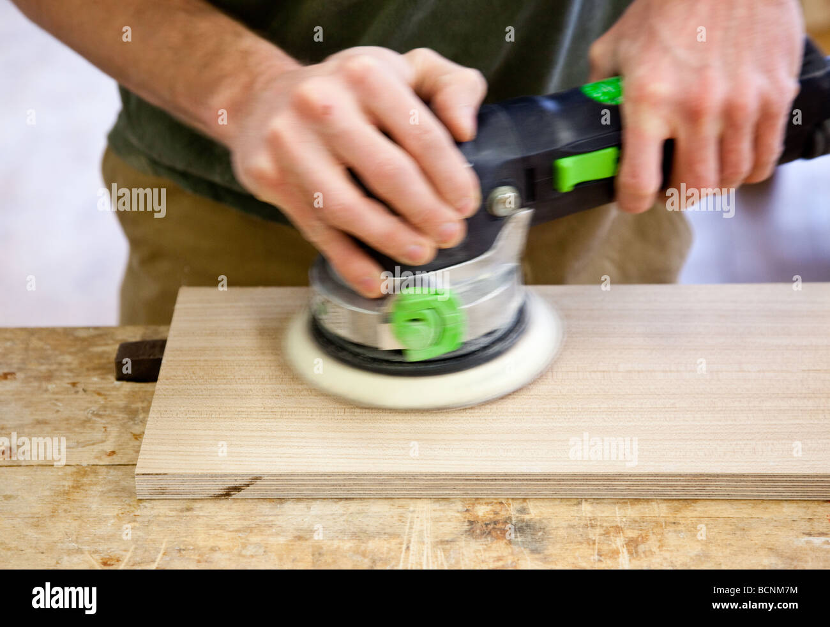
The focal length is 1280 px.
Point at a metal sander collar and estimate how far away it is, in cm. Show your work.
Pixel: (464, 281)
Edge pixels: (315, 319), (520, 272)
Size in pixels = sqrt((520 - 315)^2 + (319 - 272)^2) = 210 px
Real size: about 11.4 cm
Distance = focal length * real size / size in pixels = 1280 * 11.4 / 210 = 69.5 cm
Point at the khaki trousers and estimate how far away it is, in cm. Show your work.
Pixel: (289, 256)
Edge pixels: (131, 248), (687, 248)
Size in pixels = 687 - 131 = 556 px
Real size: about 39.2 cm
Distance = focal length * real size / size in pixels = 1280 * 39.2 / 556 = 90.2 cm
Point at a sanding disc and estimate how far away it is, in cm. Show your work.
Pixel: (437, 384)
Edge pixels: (302, 377), (551, 359)
Size in pixels = sqrt((551 - 302)^2 + (377 - 359)^2) = 250 px
Real size: about 13.7 cm
Distance = focal length * real size / size in pixels = 1280 * 13.7 / 250 = 70.1 cm
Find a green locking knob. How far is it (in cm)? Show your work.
Pixel: (428, 322)
Edge pixels: (392, 304), (462, 339)
Size in pixels = sqrt((462 - 392)^2 + (339 - 304)^2) = 78 px
Real size: about 4.1 cm
Distance = focal length * real size / size in pixels = 1280 * 4.1 / 78 = 67.3 cm
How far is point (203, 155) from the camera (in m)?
0.82
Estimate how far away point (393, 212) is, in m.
0.65
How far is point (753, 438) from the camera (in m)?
0.66
